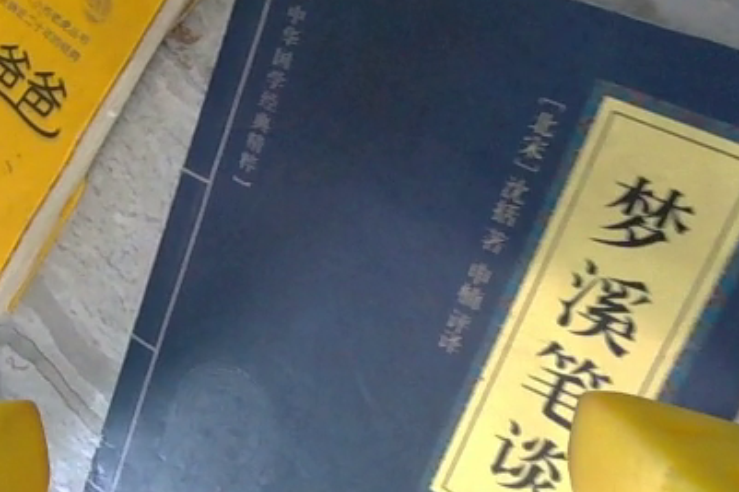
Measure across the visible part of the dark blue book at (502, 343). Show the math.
Physical span ~ 13.5 cm
Endpoints: (163, 239), (738, 415)
Span in the image = sqrt((738 - 163)**2 + (415 - 239)**2) = 601 px
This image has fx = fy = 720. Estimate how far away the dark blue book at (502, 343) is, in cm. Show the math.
Depth = focal length * physical span / span in the image = 720 * 13.5 / 601 = 16.2 cm
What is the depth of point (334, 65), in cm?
16.6
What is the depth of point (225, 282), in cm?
18.4
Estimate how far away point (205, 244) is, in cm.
18.7
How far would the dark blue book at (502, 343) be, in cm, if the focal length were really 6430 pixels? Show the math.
Depth = focal length * physical span / span in the image = 6430 * 13.5 / 601 = 144.4 cm
